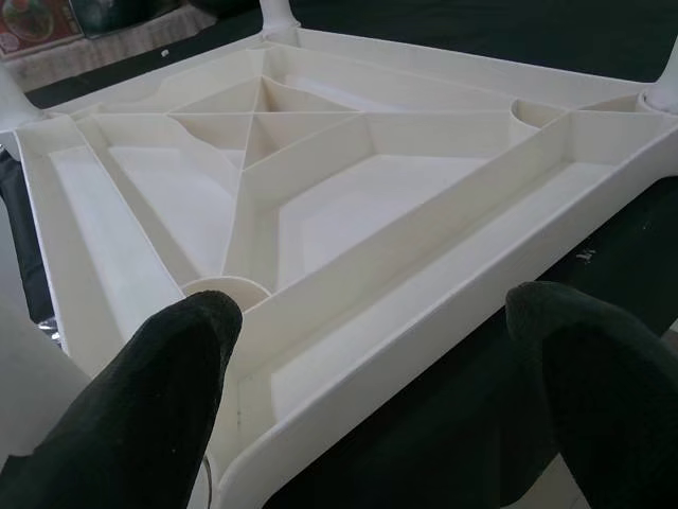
The distance from the camera to the point at 158,35 is 1020 mm.
The distance from the point at 200,442 to the point at 179,396 is 14 mm.
The scene depth at the point at 200,442 is 80 mm.
How much farther the point at 288,492 is than the point at 179,396 from the camera: 78 mm.
The range from the camera to the point at 584,261 is 208 mm.
The distance of the point at 288,492 from the point at 348,113 is about 243 mm.
